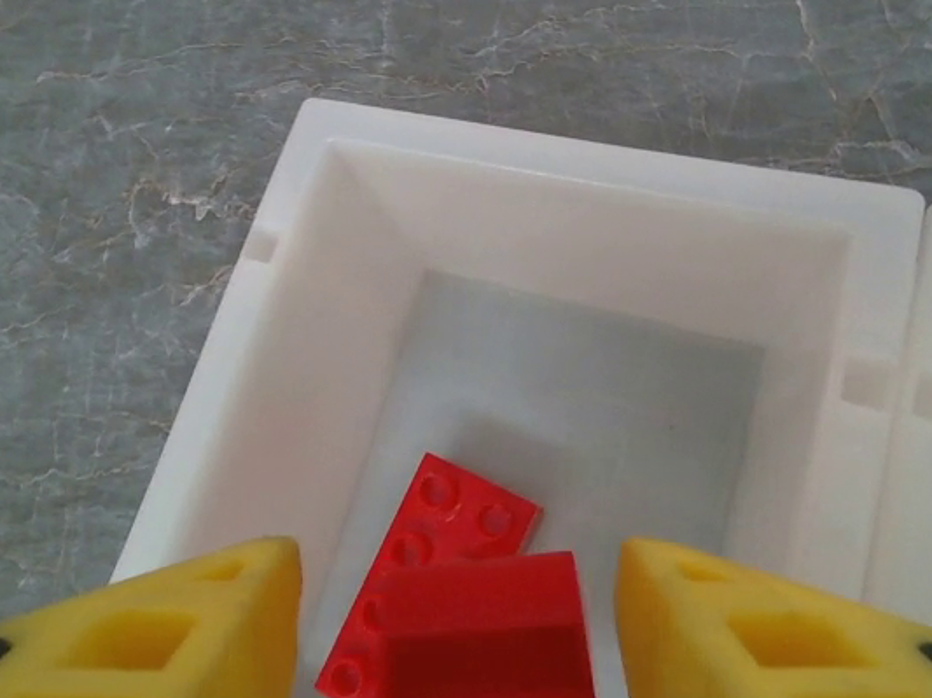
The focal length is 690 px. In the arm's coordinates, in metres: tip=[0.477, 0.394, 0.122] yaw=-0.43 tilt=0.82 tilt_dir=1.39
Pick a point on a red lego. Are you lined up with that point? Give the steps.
Red lego: pixel (485, 649)
Where the gripper would land if lowered straight down: (471, 569)
Offset right in the picture ≈ 0.002 m
Offset up in the picture ≈ -0.011 m
Picture right, in the arm's axes = (cos(yaw), sin(yaw)) = (cos(-0.43), sin(-0.43)) = (0.909, -0.417)
Picture up, in the arm's axes = (-sin(yaw), cos(yaw)) = (0.417, 0.909)
Move = offset right · picture right + offset up · picture up = 0.002 · (0.909, -0.417) + (-0.011) · (0.417, 0.909) = (-0.003, -0.011) m
Goal = tip + move = (0.477, 0.394) + (-0.003, -0.011) = (0.474, 0.383) m
Distance to move = √((-0.003)² + (-0.011)²) = 0.011 m
Lined up (within 0.02 m)? 0.011 < 0.02, so yes
